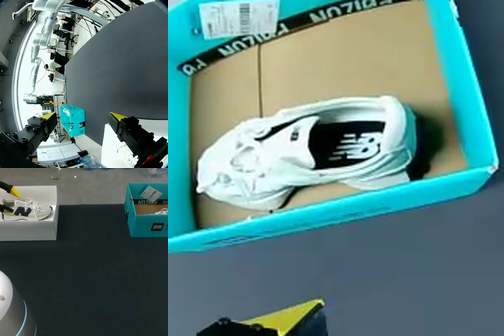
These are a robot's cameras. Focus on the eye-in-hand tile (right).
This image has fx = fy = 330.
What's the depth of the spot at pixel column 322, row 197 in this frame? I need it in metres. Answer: I'd estimate 0.405 m.
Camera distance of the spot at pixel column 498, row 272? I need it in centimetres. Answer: About 32.8 cm from the camera.
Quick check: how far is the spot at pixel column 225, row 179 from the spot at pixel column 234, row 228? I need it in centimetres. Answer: Just about 9.8 cm.
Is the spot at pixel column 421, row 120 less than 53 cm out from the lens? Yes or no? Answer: Yes.
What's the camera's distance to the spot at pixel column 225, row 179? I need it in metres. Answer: Its depth is about 0.350 m.
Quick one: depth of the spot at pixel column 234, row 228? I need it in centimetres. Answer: Its depth is about 26.6 cm.
